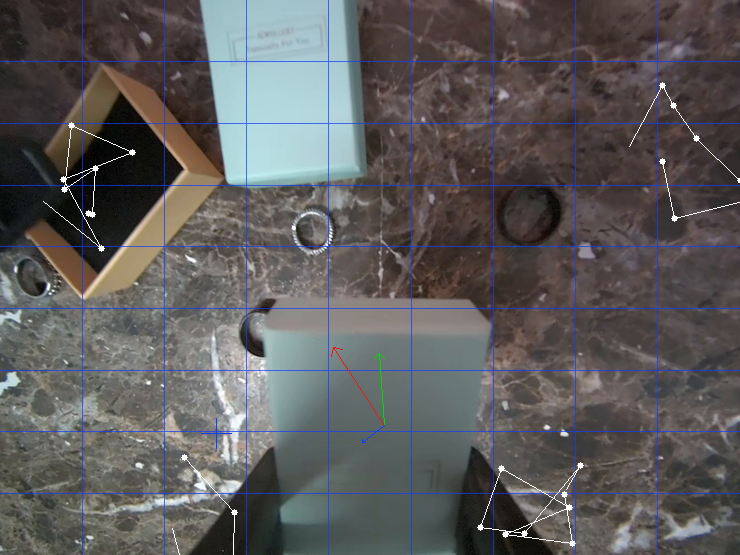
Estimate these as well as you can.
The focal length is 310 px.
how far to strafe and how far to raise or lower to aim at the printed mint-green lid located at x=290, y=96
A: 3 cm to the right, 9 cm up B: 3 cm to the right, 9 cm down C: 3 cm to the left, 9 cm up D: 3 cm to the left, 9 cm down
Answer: C
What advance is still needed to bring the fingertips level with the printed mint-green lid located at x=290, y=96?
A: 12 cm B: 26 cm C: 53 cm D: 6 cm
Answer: D
